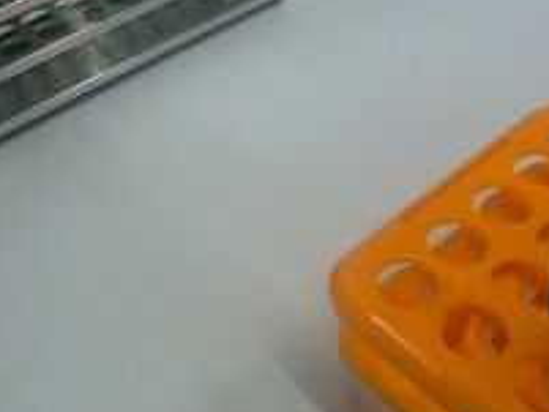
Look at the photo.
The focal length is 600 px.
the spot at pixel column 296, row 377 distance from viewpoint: 21 cm
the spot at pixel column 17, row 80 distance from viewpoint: 33 cm
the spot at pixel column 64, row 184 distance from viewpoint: 30 cm
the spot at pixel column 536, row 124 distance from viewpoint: 22 cm
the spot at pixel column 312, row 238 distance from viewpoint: 26 cm
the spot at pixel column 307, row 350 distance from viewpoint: 22 cm
